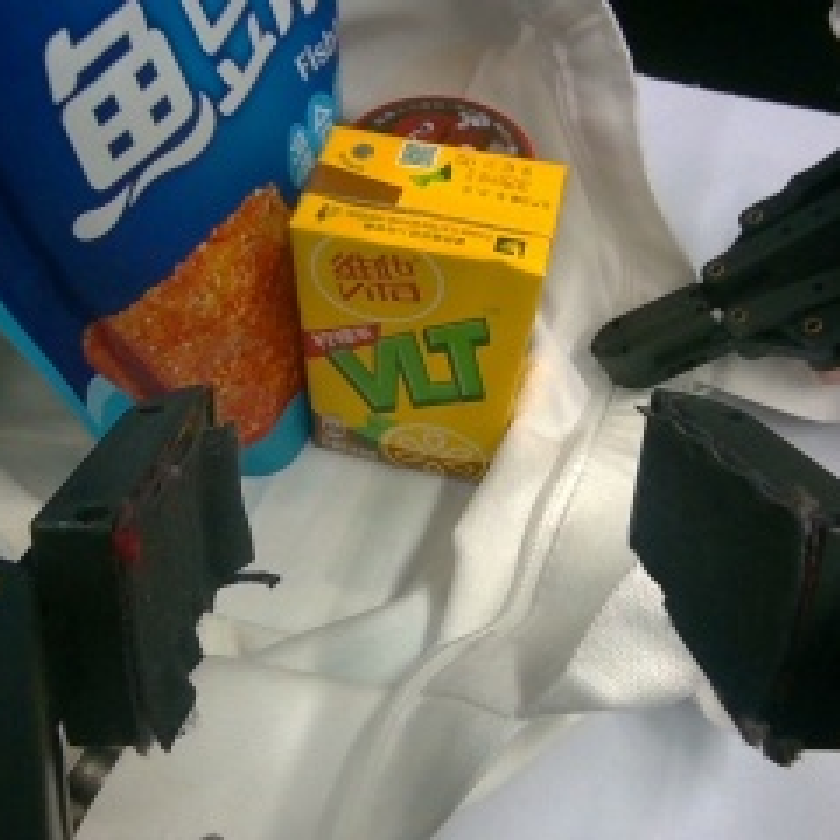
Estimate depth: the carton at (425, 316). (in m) It's about 0.199 metres away.
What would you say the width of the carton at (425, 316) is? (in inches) I'd say 2.4 inches.
